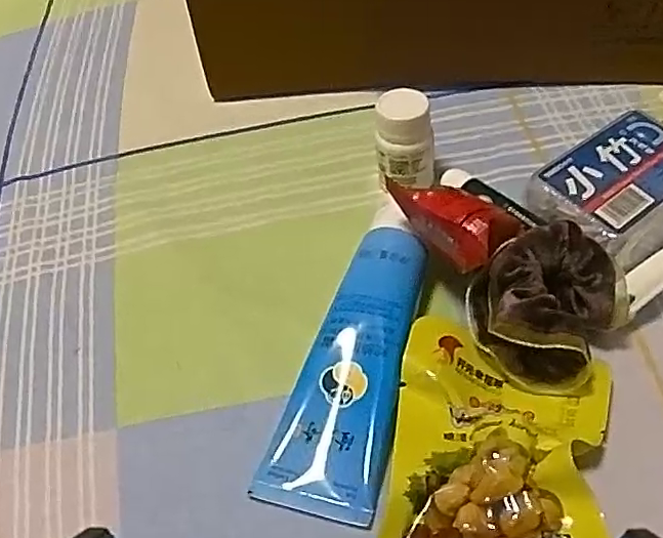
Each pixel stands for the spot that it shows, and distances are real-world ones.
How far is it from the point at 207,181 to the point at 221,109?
59mm

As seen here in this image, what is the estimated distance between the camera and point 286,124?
16.09 inches

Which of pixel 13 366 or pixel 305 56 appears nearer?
pixel 13 366

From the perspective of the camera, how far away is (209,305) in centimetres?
33.4

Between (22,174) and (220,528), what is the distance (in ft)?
0.811

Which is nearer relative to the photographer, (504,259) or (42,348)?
(504,259)

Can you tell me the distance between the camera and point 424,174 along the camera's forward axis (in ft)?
1.171

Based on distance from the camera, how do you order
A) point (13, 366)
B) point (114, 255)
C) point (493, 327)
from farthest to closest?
point (114, 255)
point (13, 366)
point (493, 327)

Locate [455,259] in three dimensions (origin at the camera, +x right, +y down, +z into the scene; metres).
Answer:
(0.047, -0.004, 0.289)

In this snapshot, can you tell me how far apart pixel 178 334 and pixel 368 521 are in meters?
0.121

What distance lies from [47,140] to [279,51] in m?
0.145

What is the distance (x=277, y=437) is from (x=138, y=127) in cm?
22.2

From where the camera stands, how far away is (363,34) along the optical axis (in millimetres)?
389

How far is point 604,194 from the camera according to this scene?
1.023 feet

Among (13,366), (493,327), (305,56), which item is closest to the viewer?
(493,327)

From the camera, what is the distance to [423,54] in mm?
397

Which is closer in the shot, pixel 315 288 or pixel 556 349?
pixel 556 349

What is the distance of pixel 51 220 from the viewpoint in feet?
1.249

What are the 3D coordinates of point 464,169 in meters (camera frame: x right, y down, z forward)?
(0.066, -0.050, 0.374)

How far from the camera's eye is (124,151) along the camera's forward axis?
41.0cm

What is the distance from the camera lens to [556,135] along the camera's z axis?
1.260 feet

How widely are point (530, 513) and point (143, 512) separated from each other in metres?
0.142

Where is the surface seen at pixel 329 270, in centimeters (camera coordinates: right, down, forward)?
(-0.1, 0.0, 33.9)
